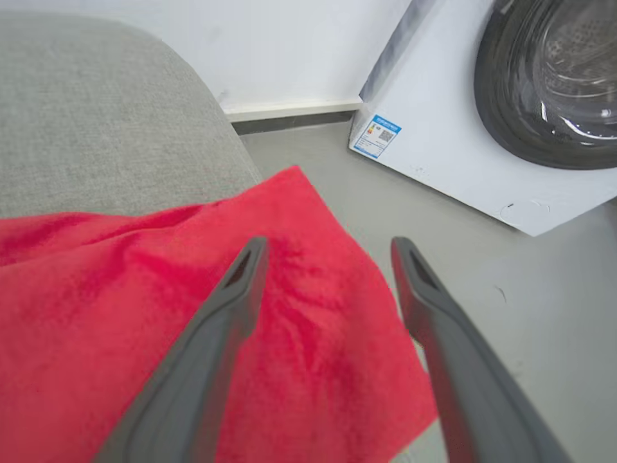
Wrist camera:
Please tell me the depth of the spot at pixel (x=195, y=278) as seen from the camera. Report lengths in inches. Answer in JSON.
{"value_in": 5.0}
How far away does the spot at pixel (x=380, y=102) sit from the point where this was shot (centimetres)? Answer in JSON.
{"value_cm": 59.2}
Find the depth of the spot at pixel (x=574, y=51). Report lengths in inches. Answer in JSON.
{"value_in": 16.7}
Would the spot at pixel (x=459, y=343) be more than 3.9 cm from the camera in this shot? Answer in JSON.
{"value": true}
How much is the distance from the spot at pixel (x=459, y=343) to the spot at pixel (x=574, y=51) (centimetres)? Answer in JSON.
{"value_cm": 58.7}
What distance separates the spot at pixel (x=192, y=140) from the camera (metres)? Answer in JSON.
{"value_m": 0.194}
